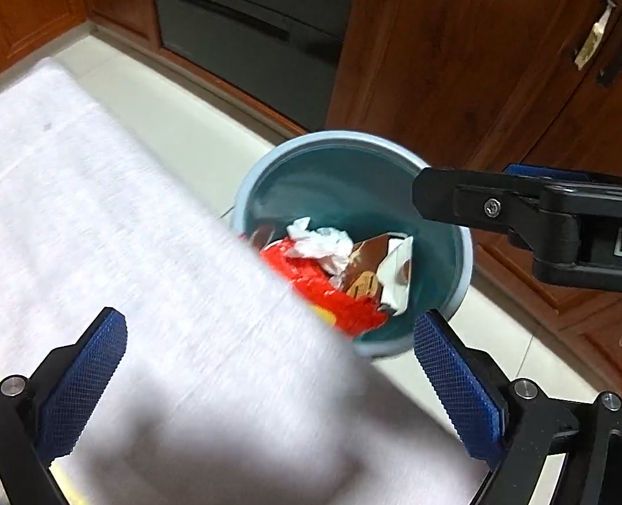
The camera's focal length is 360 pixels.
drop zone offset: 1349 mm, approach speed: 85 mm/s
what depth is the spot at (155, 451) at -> 0.172 m
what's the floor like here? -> the floor is covered in pale, shiny tiles.
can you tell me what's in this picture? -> a gripper with blue textured pads is over a pale cloth-covered surface, with an open bin holding some rubbish on the tiled floor by wooden cabinets.
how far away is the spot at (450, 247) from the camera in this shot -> 0.359 m
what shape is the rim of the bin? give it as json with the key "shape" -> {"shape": "round"}
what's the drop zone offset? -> the drop zone offset is 1349 mm.
